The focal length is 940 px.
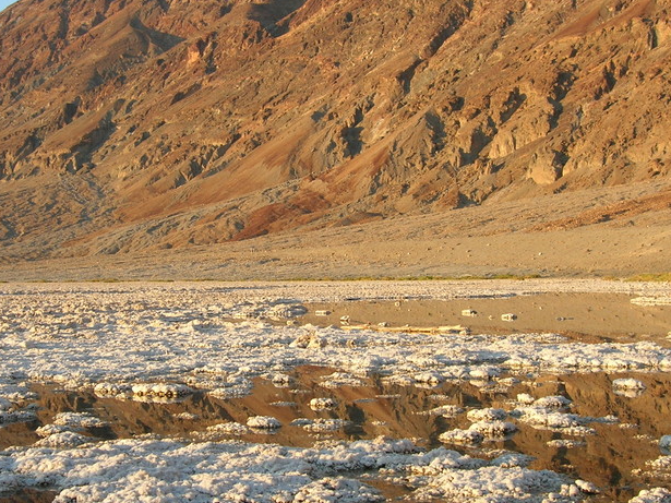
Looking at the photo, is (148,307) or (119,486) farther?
(148,307)

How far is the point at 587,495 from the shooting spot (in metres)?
7.03

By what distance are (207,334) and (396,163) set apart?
56.9 meters

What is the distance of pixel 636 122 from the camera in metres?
64.6

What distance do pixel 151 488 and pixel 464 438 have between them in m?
3.21

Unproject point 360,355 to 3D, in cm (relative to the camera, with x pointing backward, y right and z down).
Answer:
(-1498, 40, 165)

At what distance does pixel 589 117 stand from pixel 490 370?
57.9m

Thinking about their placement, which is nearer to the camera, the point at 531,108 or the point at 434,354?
the point at 434,354

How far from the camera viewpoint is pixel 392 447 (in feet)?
28.0

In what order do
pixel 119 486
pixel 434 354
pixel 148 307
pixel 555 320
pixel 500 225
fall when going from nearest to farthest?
pixel 119 486 → pixel 434 354 → pixel 555 320 → pixel 148 307 → pixel 500 225

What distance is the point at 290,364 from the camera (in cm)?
1410

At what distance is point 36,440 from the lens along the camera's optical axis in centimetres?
916

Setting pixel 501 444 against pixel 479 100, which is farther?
pixel 479 100

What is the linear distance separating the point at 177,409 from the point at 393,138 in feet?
221

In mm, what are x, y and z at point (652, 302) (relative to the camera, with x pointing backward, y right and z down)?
(-23853, 7928, 1283)

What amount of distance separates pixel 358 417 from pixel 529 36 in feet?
243

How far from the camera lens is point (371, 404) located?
10.9 meters

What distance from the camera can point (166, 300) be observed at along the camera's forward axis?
30.0 m

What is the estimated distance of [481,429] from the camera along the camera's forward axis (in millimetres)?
9219

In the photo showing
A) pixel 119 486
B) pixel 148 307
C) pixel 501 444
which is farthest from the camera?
pixel 148 307

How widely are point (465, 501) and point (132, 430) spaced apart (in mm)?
4106

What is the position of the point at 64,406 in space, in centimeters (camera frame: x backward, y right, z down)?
(-1105, -322, 185)

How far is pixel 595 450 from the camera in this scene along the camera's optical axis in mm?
8453
